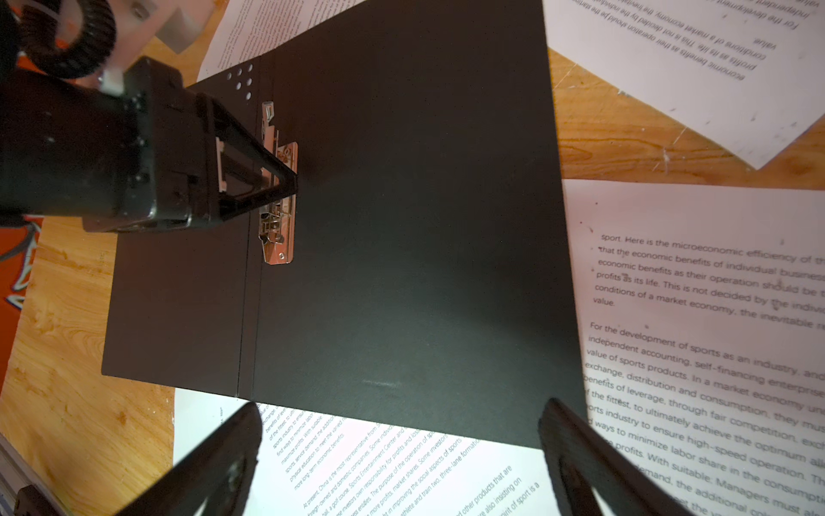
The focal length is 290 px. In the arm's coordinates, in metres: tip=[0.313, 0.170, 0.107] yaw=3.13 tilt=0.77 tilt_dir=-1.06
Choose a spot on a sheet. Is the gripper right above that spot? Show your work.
Sheet: pixel (720, 61)
Going straight down, the gripper lands at: (466, 364)
Gap right in the image ≈ 0.136 m
Gap up in the image ≈ 0.147 m
Image right, in the arm's axes = (cos(yaw), sin(yaw)) = (cos(3.13), sin(3.13)) = (-1.000, 0.012)
Image up, in the arm's axes = (-sin(yaw), cos(yaw)) = (-0.012, -1.000)
Move = gap right · image right + gap up · image up = 0.136 · (-1.000, 0.012) + 0.147 · (-0.012, -1.000) = (-0.138, -0.145) m
Target = tip + move = (0.313, 0.170) + (-0.138, -0.145) = (0.175, 0.025) m
Length of the move = √((-0.138)² + (-0.145)²) = 0.200 m
Lined up (within 0.02 m)? 0.200 ≥ 0.02, so no
